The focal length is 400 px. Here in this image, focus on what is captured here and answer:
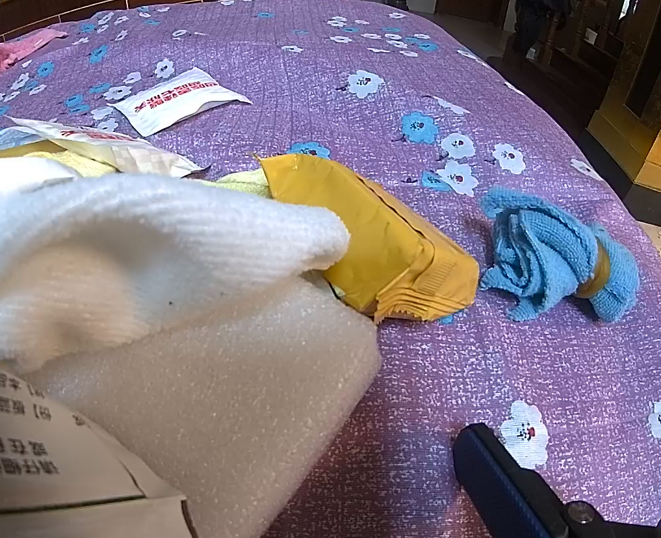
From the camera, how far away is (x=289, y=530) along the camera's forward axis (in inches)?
3.47

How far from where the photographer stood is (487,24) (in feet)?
12.247

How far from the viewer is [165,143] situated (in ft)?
0.638

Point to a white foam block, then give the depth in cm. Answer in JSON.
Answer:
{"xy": [236, 404], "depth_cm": 7.4}

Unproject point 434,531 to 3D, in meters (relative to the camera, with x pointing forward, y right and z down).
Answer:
(0.090, 0.031, 0.071)

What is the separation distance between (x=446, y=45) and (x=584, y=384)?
379 mm

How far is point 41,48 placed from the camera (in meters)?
0.350

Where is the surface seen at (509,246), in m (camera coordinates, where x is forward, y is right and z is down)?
(0.148, 0.072, -0.010)

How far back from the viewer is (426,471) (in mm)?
102

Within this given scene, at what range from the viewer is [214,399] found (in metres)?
0.073

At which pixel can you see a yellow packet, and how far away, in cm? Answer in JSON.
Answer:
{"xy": [372, 235], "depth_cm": 11.1}

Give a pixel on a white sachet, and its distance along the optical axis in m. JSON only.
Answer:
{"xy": [177, 102], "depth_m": 0.225}

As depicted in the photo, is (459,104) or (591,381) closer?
(591,381)

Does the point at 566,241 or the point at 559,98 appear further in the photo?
the point at 559,98

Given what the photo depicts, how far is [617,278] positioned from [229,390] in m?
0.151

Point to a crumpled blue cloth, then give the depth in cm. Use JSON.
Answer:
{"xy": [548, 261], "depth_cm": 13.5}

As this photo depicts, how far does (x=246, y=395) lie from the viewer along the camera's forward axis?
0.248ft

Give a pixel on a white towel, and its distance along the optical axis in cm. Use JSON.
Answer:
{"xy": [93, 274], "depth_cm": 6.4}

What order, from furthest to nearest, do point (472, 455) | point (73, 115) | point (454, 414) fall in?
point (73, 115) > point (454, 414) > point (472, 455)

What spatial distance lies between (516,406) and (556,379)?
0.024 m

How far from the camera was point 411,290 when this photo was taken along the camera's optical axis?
112 millimetres
